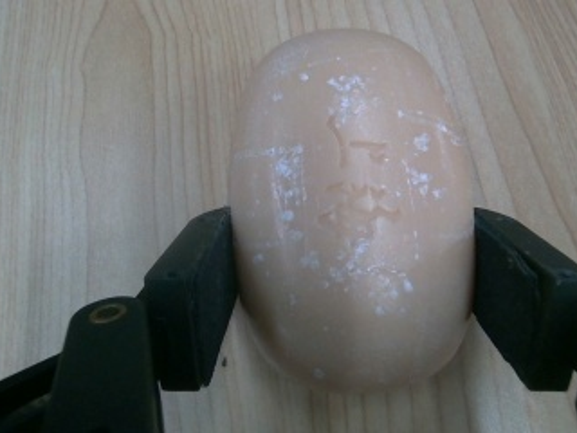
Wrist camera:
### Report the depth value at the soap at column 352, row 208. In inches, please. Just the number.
2.8

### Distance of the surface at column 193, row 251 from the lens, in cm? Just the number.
7.3

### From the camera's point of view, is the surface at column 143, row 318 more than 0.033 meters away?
Yes.

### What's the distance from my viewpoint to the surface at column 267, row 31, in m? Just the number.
0.127

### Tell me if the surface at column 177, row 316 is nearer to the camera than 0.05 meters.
No.

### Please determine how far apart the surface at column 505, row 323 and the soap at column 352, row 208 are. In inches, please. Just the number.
1.5

